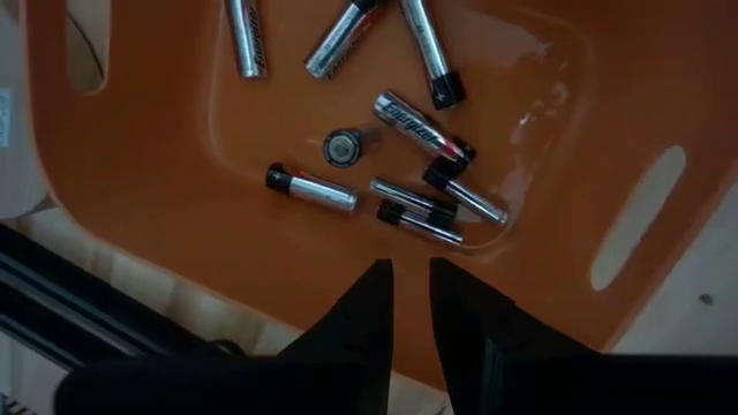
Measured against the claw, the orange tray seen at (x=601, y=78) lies right.
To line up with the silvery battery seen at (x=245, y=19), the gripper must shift left.
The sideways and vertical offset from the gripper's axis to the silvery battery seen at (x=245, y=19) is 6.7 centimetres left and 8.0 centimetres up.
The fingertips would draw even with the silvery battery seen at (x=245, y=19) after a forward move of 9.0 centimetres.
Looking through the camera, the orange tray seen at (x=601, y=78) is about 14.7 centimetres away.
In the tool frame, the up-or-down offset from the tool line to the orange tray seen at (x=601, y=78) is 5.4 centimetres up.
